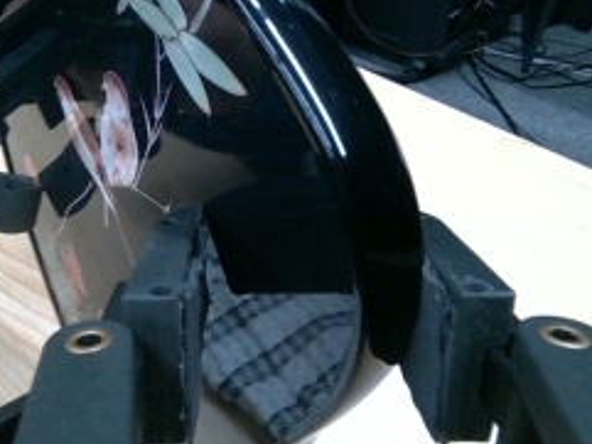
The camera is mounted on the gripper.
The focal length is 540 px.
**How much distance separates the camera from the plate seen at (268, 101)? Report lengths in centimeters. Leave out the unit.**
8.2

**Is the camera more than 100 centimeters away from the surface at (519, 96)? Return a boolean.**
true

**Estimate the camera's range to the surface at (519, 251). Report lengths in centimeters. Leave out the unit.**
37.2

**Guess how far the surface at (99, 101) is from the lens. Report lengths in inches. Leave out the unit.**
5.5

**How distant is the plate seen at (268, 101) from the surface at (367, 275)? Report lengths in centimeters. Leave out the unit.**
3.0

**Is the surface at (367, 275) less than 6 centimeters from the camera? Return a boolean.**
false

